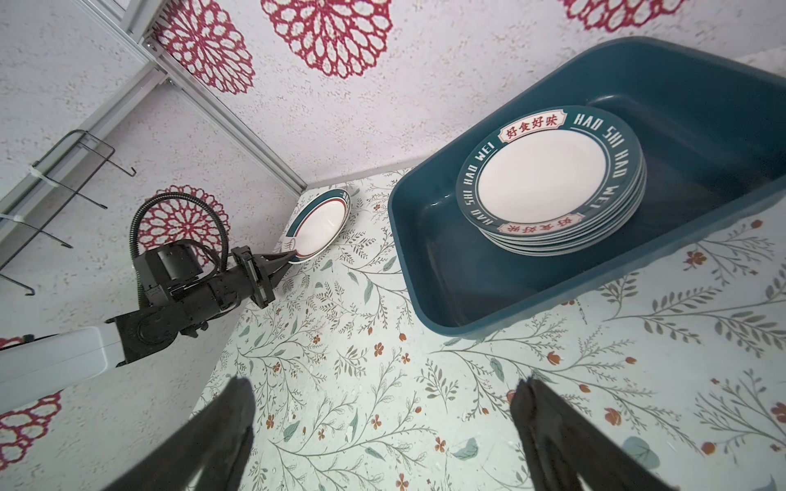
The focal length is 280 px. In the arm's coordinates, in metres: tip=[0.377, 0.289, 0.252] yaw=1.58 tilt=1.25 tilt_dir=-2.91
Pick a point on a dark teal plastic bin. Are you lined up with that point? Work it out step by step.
Dark teal plastic bin: pixel (702, 108)
Where the gripper would land if lowered vertically: (534, 452)
Offset right in the image ~ 0.252 m
Offset up in the image ~ 0.247 m
Image right, in the arm's axes = (cos(yaw), sin(yaw)) = (cos(1.58), sin(1.58)) = (-0.009, 1.000)
Image up, in the arm's axes = (-sin(yaw), cos(yaw)) = (-1.000, -0.009)
Move = offset right * image right + offset up * image up = 0.252 * (-0.009, 1.000) + 0.247 * (-1.000, -0.009) = (-0.249, 0.250) m
New position = tip + move = (0.377, 0.289) + (-0.249, 0.250) = (0.128, 0.539) m
Distance to move = sqrt((-0.249)**2 + 0.250**2) = 0.353 m
Lined up (within 0.02 m)? 0.353 >= 0.02, so no
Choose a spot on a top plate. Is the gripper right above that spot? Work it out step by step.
Top plate: pixel (552, 167)
Where the gripper would land if lowered vertically: (534, 452)
Offset right in the image ~ 0.114 m
Offset up in the image ~ 0.246 m
Image right, in the arm's axes = (cos(yaw), sin(yaw)) = (cos(1.58), sin(1.58)) = (-0.009, 1.000)
Image up, in the arm's axes = (-sin(yaw), cos(yaw)) = (-1.000, -0.009)
Move = offset right * image right + offset up * image up = 0.114 * (-0.009, 1.000) + 0.246 * (-1.000, -0.009) = (-0.247, 0.112) m
New position = tip + move = (0.377, 0.289) + (-0.247, 0.112) = (0.130, 0.401) m
Distance to move = sqrt((-0.247)**2 + 0.112**2) = 0.271 m
Lined up (within 0.02 m)? 0.271 >= 0.02, so no
